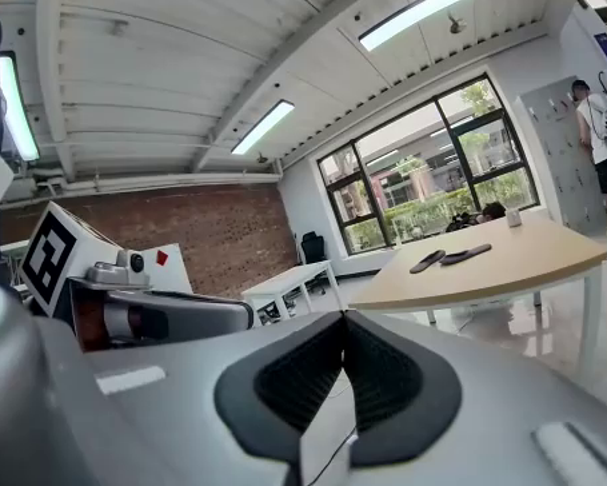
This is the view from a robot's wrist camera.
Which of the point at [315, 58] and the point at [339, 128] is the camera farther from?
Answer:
point at [339, 128]
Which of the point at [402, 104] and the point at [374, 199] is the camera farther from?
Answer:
point at [374, 199]
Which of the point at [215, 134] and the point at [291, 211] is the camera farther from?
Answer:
point at [291, 211]
